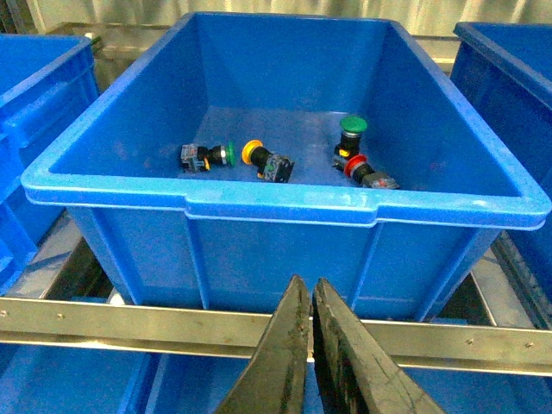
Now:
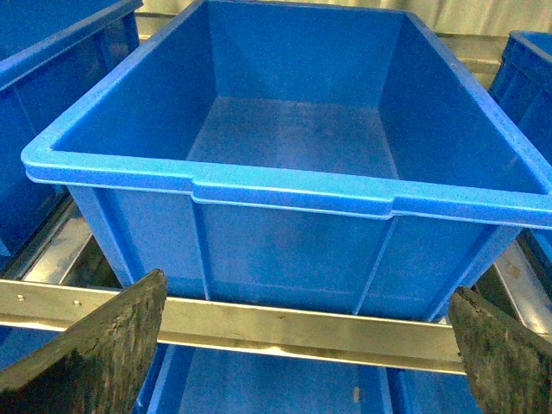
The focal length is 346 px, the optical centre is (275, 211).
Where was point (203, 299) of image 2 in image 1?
[201, 308]
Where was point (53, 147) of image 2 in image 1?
[50, 170]
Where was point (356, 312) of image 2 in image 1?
hidden
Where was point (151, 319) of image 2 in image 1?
on the gripper
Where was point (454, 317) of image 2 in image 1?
on the gripper
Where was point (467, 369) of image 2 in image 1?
on the gripper
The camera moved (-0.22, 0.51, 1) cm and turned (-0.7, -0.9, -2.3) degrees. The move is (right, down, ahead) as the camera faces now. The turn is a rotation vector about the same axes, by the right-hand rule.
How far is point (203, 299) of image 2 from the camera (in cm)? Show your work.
Match in image 1: (201, 308)
Lens distortion: small
With the camera's turn undone = (201, 308) rotated by (0.7, 0.9, 2.3) degrees = (203, 300)
Shift in y = 300 - 299 = 1 px, too small to triangulate
Depth by eye ~ 31.2 cm
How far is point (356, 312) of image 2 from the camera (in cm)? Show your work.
Match in image 1: hidden, so can't triangulate
Depth by eye ~ 29.6 cm
